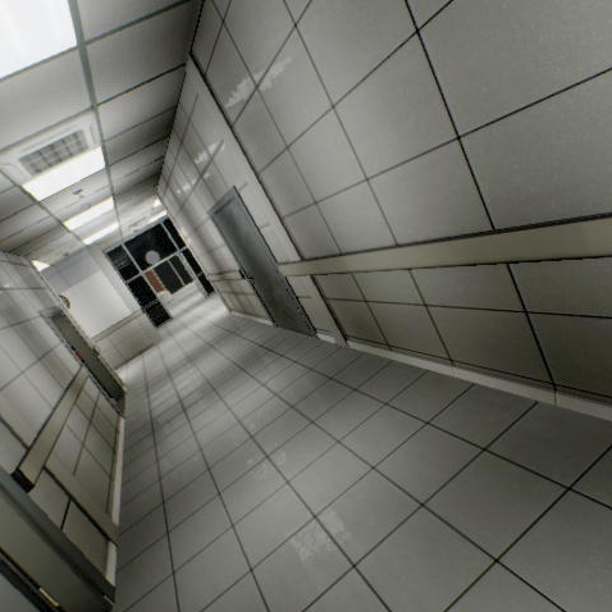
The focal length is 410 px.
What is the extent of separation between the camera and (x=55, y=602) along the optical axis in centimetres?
251

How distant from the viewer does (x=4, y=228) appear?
17.9 feet

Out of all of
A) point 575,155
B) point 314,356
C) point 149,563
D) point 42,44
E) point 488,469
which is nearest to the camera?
point 575,155

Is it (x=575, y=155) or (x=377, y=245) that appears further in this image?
(x=377, y=245)

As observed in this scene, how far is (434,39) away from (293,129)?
148 cm

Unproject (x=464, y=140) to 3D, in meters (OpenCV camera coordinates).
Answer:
(0.74, -0.77, 2.03)

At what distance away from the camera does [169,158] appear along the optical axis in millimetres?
6725

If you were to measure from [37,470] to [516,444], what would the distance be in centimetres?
327

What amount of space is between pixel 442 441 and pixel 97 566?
269 centimetres

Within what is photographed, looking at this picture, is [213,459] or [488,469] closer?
[488,469]

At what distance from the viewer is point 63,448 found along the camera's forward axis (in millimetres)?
3663

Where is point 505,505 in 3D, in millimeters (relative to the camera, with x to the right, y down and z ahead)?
(983, 993, 2011)

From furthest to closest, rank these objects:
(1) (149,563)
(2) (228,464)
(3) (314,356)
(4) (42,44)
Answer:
(3) (314,356) > (2) (228,464) > (1) (149,563) > (4) (42,44)

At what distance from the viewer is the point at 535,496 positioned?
1981 mm

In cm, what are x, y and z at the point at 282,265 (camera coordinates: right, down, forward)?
(-30, -46, 495)

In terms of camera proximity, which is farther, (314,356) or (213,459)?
(314,356)

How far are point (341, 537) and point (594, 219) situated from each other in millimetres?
2003

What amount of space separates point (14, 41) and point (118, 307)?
399 inches

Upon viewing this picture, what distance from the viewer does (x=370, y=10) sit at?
2078 millimetres

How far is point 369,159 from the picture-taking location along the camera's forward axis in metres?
2.67

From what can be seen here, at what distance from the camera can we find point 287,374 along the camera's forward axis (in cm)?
491

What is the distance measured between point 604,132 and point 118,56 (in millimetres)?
3257

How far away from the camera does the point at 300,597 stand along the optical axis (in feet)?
6.75
